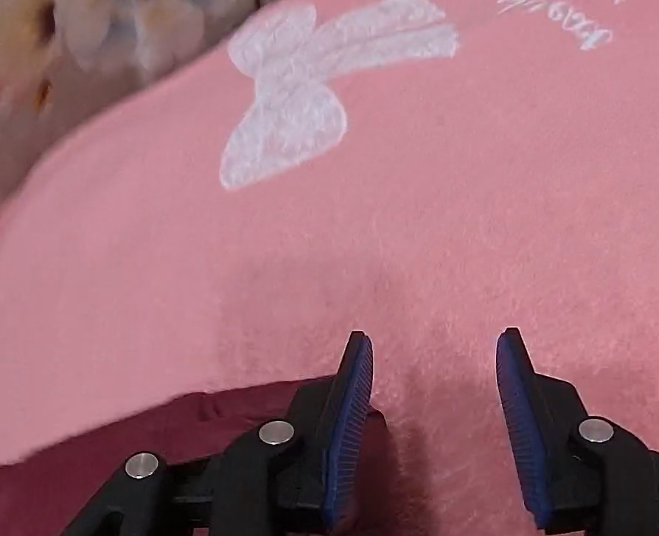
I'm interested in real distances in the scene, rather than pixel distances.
range the point at column 640, row 128 to the point at column 532, row 84:
8.0 cm.
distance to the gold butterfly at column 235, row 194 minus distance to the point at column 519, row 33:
Not found.
the point at column 573, row 343 z distance from camera:
15.2 cm.
white butterfly pixel:
column 314, row 91
